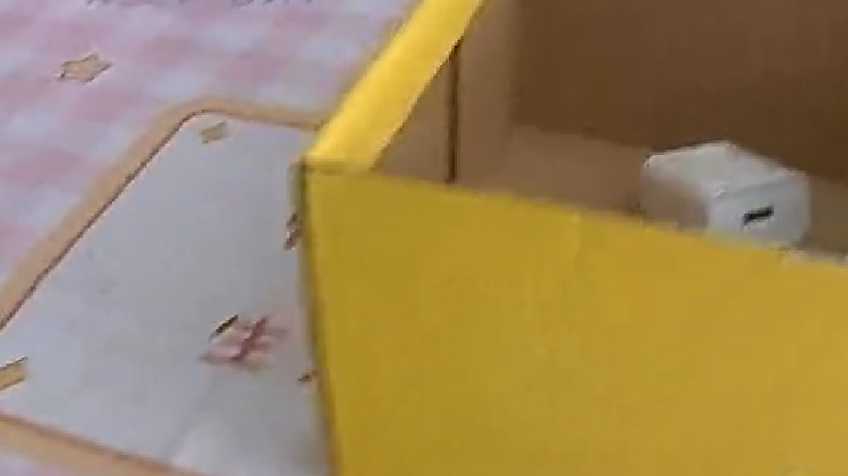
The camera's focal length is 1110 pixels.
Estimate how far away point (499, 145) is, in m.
0.456
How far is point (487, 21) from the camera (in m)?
0.393
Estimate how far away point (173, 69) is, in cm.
50.9
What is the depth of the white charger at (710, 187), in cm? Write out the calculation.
True size ≈ 6.5 cm
Endpoints: (639, 175), (811, 205)
Size in the image = √((811 − 639)² + (205 − 175)²) = 175 px
Distance = focal length × true size ÷ size in the image = 1110 × 6.5 ÷ 175 = 41.2 cm
